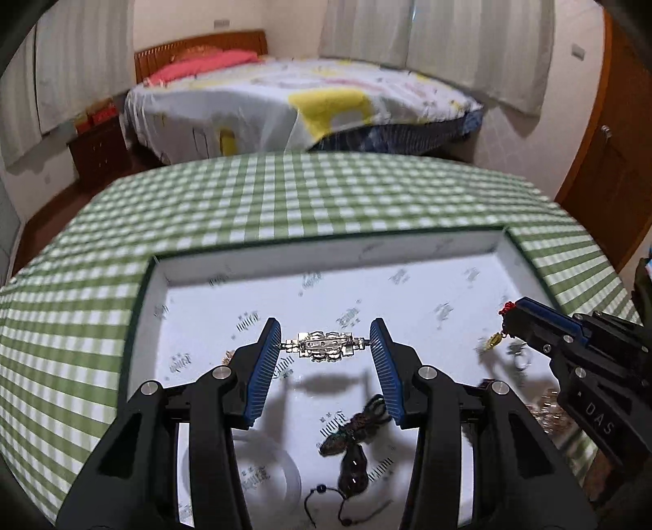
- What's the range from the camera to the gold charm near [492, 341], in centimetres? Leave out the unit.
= 15.2
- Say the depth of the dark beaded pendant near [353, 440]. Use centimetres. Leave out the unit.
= 10.8
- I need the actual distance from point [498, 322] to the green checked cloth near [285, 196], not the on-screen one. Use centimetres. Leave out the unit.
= 27.0
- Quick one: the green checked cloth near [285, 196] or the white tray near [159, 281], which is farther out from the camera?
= green checked cloth
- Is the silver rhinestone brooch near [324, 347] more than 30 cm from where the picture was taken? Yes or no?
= no
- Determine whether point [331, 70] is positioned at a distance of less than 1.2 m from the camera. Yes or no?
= yes
